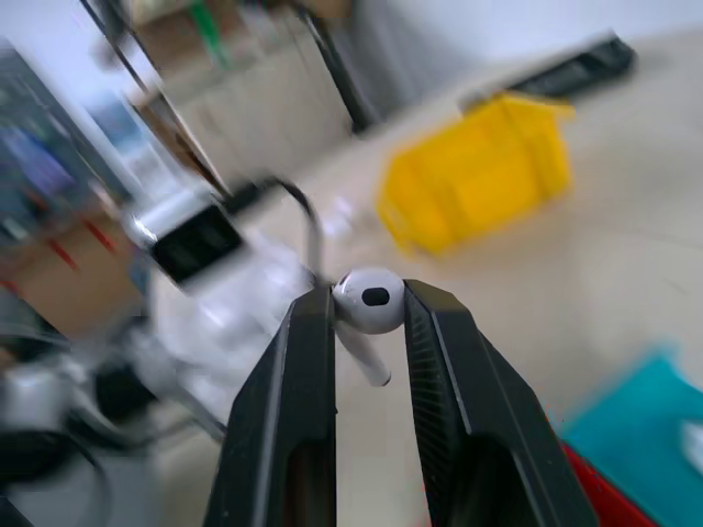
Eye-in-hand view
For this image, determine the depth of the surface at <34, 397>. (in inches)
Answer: approx. 11.9 in
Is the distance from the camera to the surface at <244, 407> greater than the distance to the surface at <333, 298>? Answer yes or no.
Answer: no
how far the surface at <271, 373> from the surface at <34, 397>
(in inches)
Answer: approx. 12.8 in
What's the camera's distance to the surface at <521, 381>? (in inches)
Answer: approx. 2.6 in
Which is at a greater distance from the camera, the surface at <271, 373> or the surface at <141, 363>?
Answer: the surface at <141, 363>
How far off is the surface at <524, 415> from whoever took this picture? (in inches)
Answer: approx. 2.4 in
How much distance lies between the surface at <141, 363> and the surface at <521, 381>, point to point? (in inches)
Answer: approx. 11.4 in
